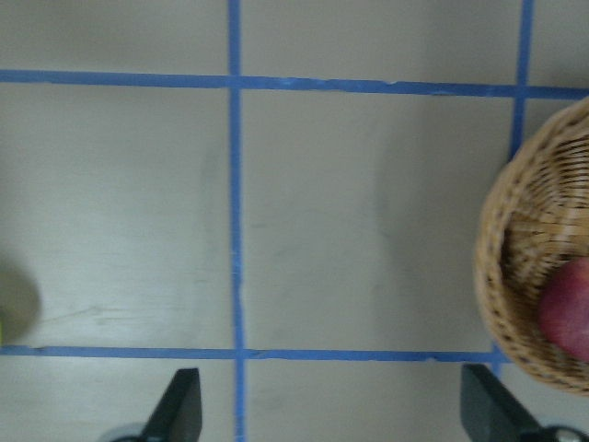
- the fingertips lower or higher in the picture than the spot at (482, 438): Higher.
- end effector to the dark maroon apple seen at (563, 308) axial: 6 in.
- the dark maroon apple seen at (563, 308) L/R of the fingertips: Right.
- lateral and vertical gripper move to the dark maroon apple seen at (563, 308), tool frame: Right 7 in and down 1 in.
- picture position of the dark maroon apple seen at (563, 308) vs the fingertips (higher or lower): Higher.
